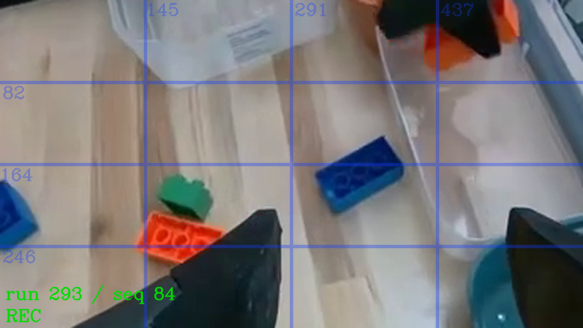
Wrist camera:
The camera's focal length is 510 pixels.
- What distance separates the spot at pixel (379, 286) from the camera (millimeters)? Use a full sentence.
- The distance between the camera and the spot at pixel (379, 286) comes out to 381 millimeters.
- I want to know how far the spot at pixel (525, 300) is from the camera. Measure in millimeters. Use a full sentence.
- The camera sees the spot at pixel (525, 300) at a depth of 92 millimeters.
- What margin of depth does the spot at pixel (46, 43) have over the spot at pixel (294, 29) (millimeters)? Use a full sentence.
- With the spot at pixel (294, 29) set to zero depth, the spot at pixel (46, 43) sits at 74 millimeters.
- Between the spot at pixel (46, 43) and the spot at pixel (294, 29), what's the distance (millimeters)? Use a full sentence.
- distance from the spot at pixel (46, 43) to the spot at pixel (294, 29) is roughly 265 millimeters
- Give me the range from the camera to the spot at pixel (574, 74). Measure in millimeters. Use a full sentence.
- The depth of the spot at pixel (574, 74) is 398 millimeters.
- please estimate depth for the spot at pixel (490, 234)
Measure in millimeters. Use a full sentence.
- The camera is separated from the spot at pixel (490, 234) by 382 millimeters.
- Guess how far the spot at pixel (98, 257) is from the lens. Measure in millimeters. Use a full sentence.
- The range from the camera to the spot at pixel (98, 257) is 431 millimeters.
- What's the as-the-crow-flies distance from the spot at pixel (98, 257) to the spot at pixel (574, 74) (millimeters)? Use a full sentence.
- The distance from the spot at pixel (98, 257) to the spot at pixel (574, 74) is 415 millimeters.
